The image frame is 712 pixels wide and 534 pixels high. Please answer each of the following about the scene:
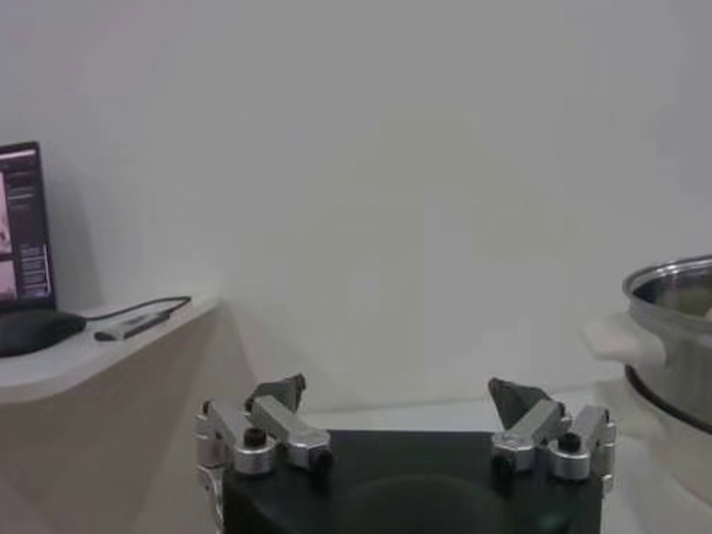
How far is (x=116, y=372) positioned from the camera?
0.810 metres

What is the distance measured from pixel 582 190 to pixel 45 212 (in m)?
0.787

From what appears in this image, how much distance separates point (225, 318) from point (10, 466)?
0.513 metres

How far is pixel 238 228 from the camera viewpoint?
739 mm

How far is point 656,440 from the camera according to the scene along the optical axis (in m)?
0.336

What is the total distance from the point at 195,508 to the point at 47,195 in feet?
1.885

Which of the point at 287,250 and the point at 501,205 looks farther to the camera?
the point at 287,250

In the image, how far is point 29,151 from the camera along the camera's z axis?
2.415ft

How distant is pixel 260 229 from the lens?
0.734 metres

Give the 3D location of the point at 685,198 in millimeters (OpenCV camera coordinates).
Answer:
(450, -94, 624)

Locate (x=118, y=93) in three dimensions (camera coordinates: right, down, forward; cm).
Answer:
(-36.3, -26.5, 74.6)

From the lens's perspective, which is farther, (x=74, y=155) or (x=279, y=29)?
(x=74, y=155)

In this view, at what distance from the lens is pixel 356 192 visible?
2.300ft

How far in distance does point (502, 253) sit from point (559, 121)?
7.73 inches

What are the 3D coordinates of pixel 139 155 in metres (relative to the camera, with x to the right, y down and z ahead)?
(-0.333, -0.171, 0.753)

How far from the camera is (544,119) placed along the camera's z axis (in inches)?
25.35

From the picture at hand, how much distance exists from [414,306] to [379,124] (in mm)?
270

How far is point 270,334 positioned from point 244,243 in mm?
147

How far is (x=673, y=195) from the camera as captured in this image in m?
0.626

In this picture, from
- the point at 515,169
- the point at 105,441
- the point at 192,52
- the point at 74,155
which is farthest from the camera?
the point at 105,441

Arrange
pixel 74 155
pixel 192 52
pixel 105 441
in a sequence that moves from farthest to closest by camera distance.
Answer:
1. pixel 105 441
2. pixel 74 155
3. pixel 192 52

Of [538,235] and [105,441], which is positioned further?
[105,441]

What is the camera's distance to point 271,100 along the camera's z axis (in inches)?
27.80
